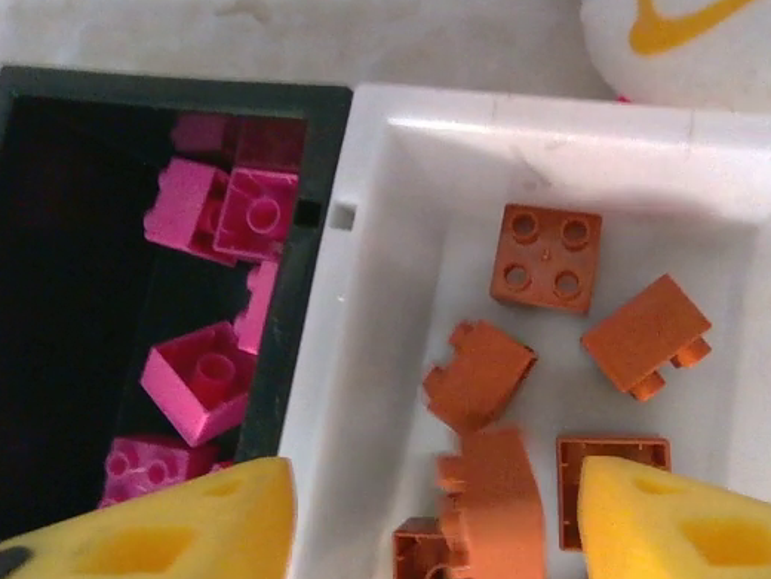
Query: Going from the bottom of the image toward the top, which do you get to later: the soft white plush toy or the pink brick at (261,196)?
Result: the soft white plush toy
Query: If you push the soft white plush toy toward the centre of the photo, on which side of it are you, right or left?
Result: right
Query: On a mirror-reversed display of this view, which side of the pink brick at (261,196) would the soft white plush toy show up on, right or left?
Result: left
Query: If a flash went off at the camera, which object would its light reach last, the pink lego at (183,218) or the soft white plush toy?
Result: the pink lego
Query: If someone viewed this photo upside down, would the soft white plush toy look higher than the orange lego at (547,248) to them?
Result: no
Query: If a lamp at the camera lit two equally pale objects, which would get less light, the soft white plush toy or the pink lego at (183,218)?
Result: the pink lego
